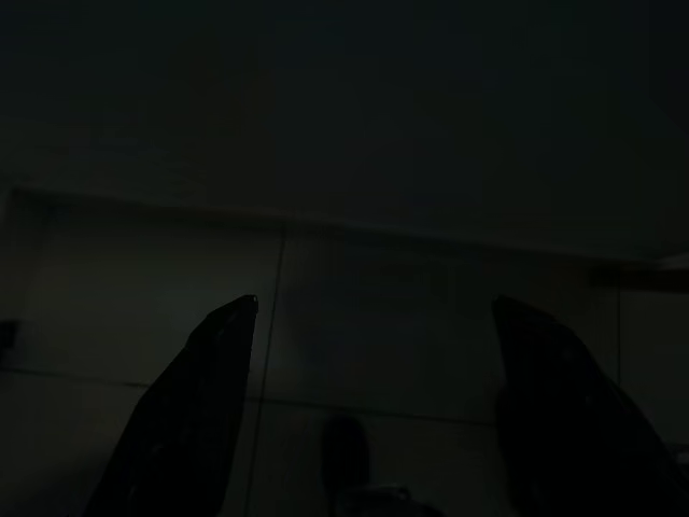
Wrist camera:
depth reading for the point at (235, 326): 9.4 centimetres.
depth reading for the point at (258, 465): 60.6 centimetres.
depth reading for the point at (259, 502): 59.8 centimetres.
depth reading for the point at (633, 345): 67.9 centimetres.
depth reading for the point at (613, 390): 7.2 centimetres.
